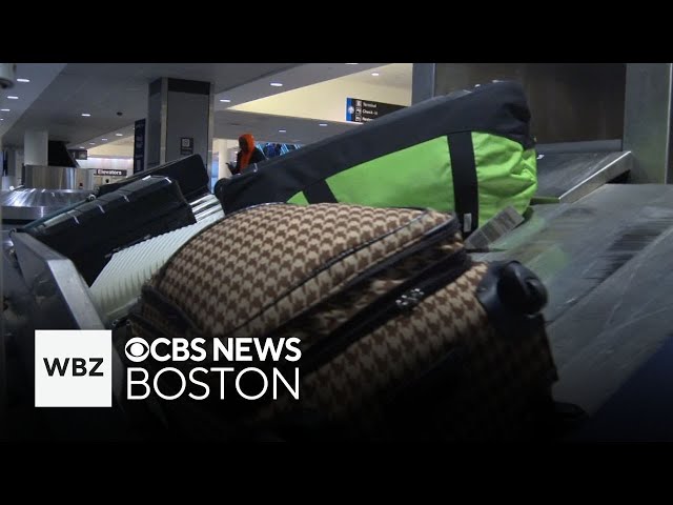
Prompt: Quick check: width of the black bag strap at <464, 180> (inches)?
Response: Best guess: 2.0 in.

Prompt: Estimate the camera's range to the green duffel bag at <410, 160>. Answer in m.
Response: Around 2.300 m.

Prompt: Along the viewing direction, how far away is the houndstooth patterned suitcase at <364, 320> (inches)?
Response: 57.9 in from the camera.

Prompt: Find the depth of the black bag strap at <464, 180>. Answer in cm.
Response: 228.8 cm, roughly.

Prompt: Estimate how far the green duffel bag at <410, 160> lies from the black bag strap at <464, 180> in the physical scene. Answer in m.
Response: Close to 0.131 m.

